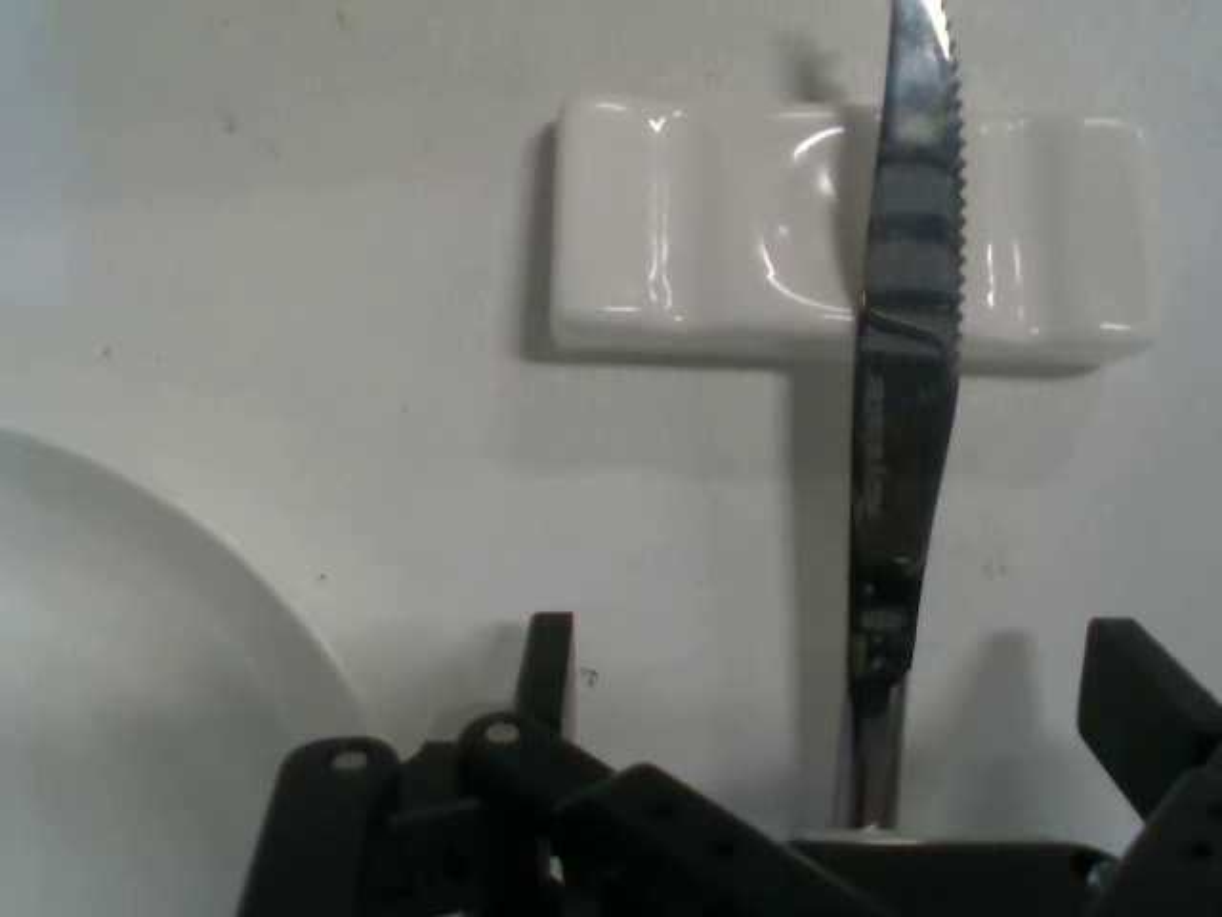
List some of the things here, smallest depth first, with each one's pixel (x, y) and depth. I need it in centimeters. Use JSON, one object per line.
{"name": "white plate", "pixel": [707, 230], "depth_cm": 19.9}
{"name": "white plate", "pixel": [153, 690], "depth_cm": 20.0}
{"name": "silver serrated knife", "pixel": [905, 392], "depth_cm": 20.1}

